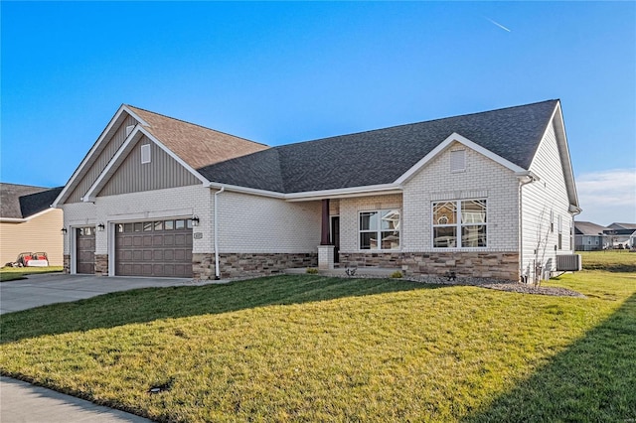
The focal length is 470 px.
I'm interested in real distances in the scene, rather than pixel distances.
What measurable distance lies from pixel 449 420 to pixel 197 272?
505 inches

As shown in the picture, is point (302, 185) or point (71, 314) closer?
point (71, 314)

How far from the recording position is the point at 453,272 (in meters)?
14.0

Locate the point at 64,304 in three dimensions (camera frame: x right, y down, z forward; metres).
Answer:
(-6.76, 2.47, 12.50)

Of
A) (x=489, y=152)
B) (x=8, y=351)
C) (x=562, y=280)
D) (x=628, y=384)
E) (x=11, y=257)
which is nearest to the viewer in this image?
(x=628, y=384)

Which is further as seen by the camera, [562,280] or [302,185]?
[302,185]

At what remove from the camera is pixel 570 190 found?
21375 millimetres

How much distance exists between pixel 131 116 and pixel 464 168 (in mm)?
14491

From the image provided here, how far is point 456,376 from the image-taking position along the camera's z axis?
5.70 meters

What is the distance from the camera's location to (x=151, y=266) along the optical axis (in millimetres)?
18188

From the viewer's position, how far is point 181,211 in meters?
16.8

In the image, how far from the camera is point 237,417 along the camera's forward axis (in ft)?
15.9

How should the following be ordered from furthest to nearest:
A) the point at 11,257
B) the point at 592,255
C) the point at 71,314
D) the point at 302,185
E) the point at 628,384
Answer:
1. the point at 592,255
2. the point at 11,257
3. the point at 302,185
4. the point at 71,314
5. the point at 628,384

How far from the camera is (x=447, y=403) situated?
4.94m

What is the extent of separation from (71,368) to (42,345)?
6.25ft

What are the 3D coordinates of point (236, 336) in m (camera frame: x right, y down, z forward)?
(-1.37, 2.09, 7.86)

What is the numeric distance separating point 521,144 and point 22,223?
29.3 metres

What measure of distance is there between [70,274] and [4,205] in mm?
12120

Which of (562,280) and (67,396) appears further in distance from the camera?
(562,280)

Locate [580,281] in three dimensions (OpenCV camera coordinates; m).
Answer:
(9.10, 2.42, 16.25)

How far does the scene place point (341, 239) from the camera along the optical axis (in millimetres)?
18734

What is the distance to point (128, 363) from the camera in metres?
6.84

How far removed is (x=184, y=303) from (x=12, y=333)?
3503 mm
